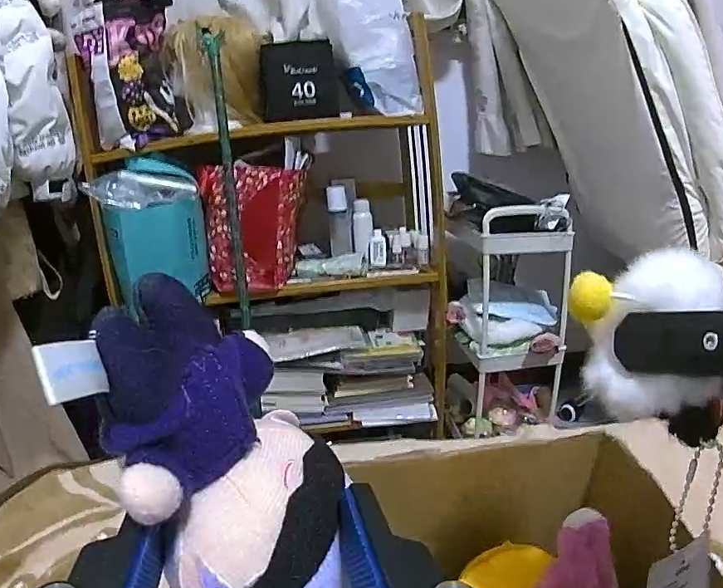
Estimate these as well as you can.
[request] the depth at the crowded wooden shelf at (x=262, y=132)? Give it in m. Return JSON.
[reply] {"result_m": 0.939}
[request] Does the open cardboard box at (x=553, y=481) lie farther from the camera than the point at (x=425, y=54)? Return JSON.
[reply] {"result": false}
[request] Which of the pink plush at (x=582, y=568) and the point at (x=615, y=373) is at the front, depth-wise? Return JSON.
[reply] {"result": "point at (x=615, y=373)"}
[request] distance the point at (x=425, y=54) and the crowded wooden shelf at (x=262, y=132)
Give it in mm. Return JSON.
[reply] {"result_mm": 368}
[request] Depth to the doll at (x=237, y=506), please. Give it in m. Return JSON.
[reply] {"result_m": 0.102}
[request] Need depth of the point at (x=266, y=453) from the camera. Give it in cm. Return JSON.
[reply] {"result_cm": 11.5}
